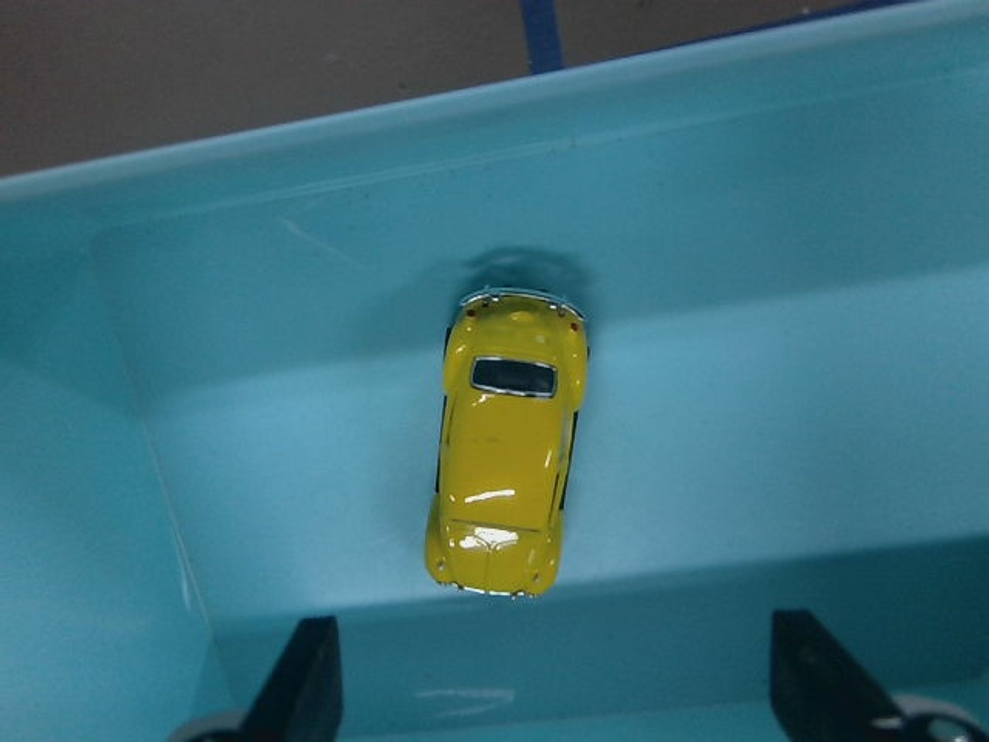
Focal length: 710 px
(1) How much should the hand move in the plane at right angles to the fingers to point right at the car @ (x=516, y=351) in cm? No need to be exact.
Solution: left by 1cm, up by 6cm
(2) Please estimate how far the car lies ahead of the gripper tips along its pointing axis. Report lengths in cm. No need to be exact.
Solution: 6cm
